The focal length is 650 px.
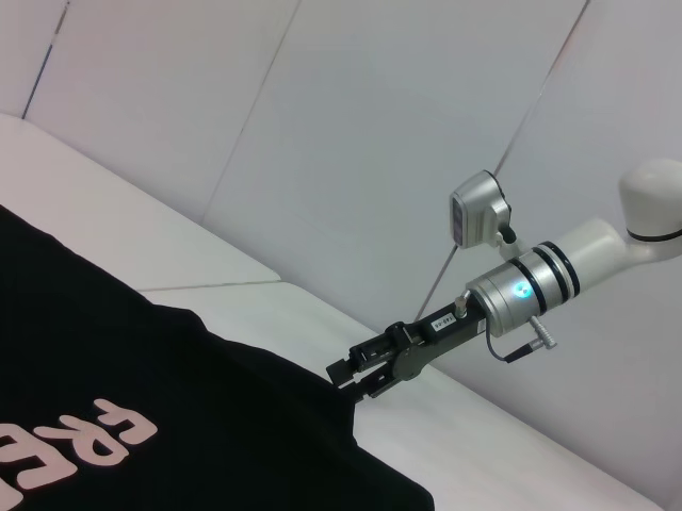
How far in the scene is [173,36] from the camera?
0.99 meters

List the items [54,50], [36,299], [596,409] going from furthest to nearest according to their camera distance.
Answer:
[54,50] → [596,409] → [36,299]

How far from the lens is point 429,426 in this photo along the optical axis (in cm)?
66.3

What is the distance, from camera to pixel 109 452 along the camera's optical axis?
0.37 m

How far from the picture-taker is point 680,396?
78.8 cm

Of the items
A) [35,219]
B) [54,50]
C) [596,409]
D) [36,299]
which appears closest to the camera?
[36,299]

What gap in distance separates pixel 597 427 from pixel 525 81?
1.457 feet

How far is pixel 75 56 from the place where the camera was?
1.04 metres

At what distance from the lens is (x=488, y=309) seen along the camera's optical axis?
0.58 m

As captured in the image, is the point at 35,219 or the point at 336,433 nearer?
the point at 336,433

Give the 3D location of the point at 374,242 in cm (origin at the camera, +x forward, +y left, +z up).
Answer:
(89.9, -5.7, 2.4)

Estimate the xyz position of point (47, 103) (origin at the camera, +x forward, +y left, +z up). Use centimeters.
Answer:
(106.5, 46.5, 25.4)

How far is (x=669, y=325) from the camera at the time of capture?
78.7cm

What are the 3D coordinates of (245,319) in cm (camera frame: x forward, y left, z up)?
(69.9, 9.5, -6.6)

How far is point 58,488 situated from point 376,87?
2.273ft

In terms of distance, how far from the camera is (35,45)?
1034 mm

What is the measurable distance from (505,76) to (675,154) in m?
0.22

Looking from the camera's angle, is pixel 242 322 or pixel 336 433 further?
pixel 242 322

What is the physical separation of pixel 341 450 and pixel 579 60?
580 mm

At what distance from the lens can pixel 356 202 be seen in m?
0.91

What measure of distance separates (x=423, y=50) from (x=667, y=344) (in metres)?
0.48

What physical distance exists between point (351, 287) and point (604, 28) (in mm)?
458

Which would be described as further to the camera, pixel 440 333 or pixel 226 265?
pixel 226 265
